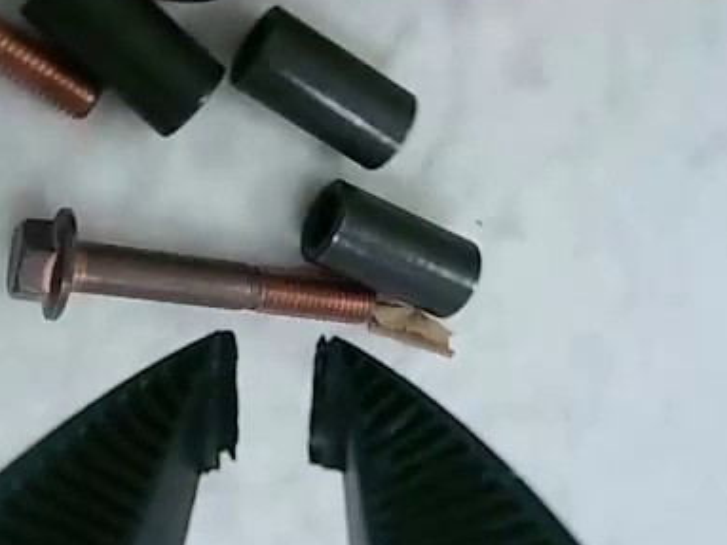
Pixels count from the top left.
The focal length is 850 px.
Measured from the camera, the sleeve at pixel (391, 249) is 6.9 inches away.
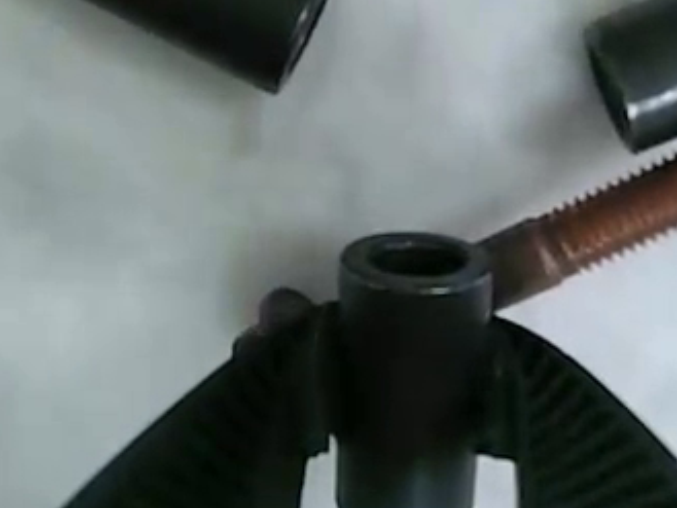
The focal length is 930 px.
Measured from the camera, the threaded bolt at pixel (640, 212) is 4.8 inches away.
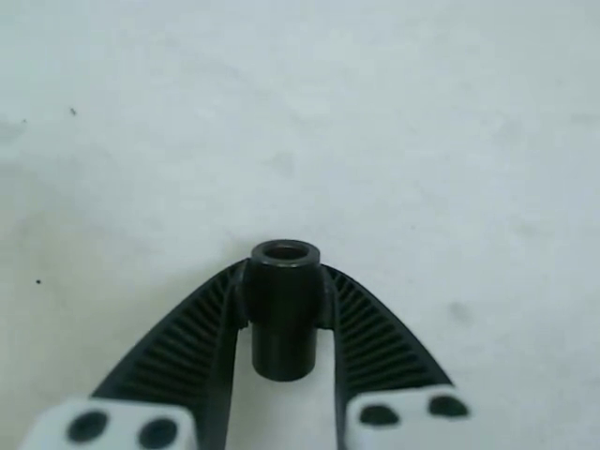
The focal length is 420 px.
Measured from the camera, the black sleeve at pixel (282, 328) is 4.6 inches away.
